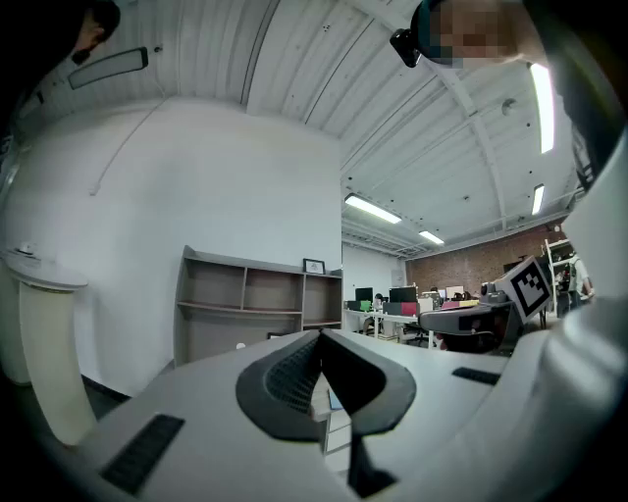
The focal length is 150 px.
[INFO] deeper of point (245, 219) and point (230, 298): point (245, 219)
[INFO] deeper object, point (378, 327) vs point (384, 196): point (378, 327)
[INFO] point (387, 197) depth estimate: 2.47 meters
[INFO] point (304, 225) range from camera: 1.02 meters
